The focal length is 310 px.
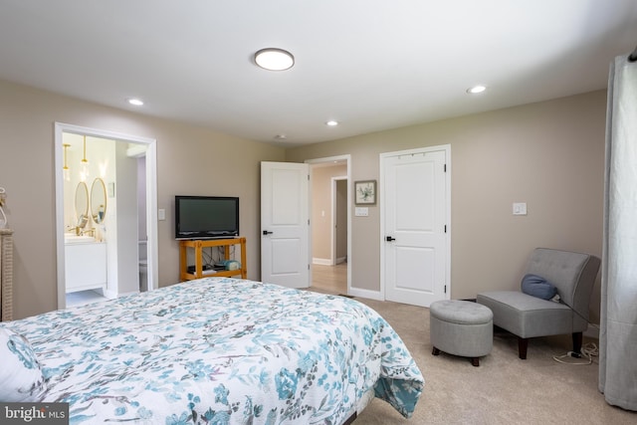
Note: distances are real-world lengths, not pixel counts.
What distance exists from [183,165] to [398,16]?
3081 millimetres

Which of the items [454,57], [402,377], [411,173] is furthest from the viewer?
[411,173]

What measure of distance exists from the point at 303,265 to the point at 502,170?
3064 millimetres

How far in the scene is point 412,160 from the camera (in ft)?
13.1

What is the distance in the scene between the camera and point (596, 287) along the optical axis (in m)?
2.91

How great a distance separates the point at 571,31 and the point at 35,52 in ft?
11.6

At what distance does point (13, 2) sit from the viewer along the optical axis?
5.35ft

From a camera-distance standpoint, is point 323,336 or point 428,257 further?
point 428,257

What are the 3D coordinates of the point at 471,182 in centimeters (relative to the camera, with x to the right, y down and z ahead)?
(178, -35, 358)

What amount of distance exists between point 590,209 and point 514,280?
976 millimetres

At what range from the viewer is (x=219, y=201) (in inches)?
163

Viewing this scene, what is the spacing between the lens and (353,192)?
4512 millimetres

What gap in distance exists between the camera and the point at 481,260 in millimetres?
3518

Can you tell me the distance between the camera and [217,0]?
1630 millimetres

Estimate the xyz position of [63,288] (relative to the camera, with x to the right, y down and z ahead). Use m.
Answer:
(-2.41, 0.72, 2.91)

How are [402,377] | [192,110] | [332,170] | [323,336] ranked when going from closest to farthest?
1. [323,336]
2. [402,377]
3. [192,110]
4. [332,170]

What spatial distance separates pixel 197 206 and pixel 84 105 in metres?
1.53

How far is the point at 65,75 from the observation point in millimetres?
2461

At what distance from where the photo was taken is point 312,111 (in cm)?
341

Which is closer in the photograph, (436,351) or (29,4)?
(29,4)

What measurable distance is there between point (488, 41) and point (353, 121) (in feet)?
6.21

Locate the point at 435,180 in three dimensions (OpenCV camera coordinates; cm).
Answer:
(145, -40, 383)

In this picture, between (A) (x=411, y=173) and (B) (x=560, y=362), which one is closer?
(B) (x=560, y=362)
